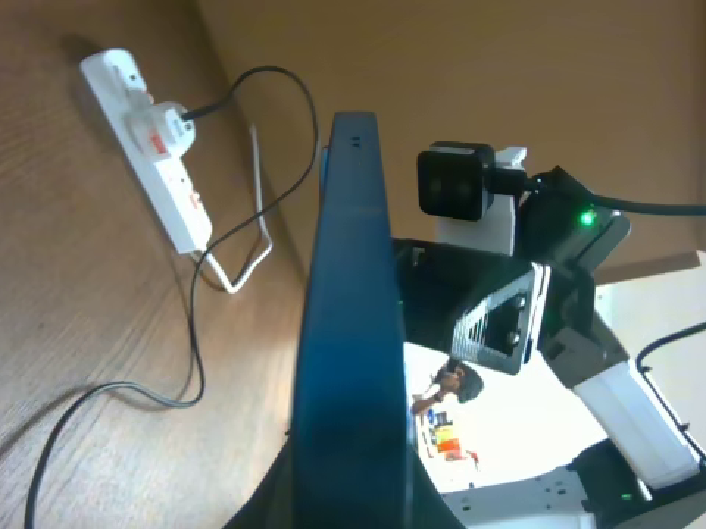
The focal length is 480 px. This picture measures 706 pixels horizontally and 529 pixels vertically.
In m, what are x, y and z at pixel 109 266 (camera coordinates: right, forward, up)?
(-0.205, 0.403, -0.002)

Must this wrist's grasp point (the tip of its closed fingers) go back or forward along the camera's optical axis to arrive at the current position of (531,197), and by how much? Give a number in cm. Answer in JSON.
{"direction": "forward", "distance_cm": 25.2}

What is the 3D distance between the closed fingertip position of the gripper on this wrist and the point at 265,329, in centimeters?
63.9

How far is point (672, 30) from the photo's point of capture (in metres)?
0.74

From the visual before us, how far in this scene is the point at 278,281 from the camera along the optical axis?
82.5cm

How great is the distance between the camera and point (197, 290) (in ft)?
1.78

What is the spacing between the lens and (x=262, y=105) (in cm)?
84.6

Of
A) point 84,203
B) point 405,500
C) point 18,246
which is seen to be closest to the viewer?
point 405,500

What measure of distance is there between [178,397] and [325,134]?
0.55 meters

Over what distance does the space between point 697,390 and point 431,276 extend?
11.511ft

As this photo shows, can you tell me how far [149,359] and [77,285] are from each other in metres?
0.10

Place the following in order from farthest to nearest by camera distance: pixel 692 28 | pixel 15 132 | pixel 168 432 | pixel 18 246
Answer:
1. pixel 692 28
2. pixel 168 432
3. pixel 15 132
4. pixel 18 246

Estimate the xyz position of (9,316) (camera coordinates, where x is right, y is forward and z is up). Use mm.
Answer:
(-215, 299, -33)

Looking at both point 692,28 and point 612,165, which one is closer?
point 692,28

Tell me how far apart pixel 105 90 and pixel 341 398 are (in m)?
0.47

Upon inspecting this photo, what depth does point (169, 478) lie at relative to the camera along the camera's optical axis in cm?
41.4

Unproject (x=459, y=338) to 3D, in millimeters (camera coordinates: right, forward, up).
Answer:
(52, 234, -37)

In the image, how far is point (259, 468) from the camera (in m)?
0.58

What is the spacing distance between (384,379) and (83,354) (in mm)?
352

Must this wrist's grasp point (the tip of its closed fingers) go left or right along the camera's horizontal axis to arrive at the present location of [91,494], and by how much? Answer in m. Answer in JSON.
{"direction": "left", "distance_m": 0.180}

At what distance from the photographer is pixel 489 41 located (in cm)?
76.5

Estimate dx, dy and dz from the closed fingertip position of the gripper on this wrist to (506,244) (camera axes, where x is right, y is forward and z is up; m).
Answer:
(0.098, 0.208, 0.046)

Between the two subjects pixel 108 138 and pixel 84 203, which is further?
pixel 108 138

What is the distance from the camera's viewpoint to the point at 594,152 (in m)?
0.84

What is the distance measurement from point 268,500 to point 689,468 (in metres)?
0.53

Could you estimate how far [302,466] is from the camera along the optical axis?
61 millimetres

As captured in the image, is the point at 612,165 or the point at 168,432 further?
the point at 612,165
